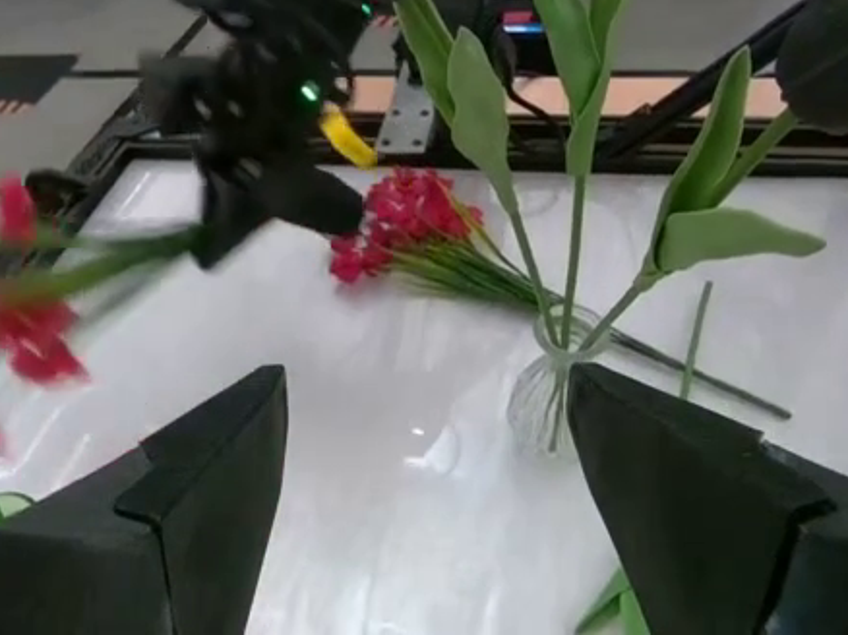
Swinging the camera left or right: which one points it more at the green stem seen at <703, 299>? right
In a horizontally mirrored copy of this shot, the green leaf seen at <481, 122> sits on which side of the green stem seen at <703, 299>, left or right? right
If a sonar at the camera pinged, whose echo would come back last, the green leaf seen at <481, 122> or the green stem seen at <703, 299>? the green stem
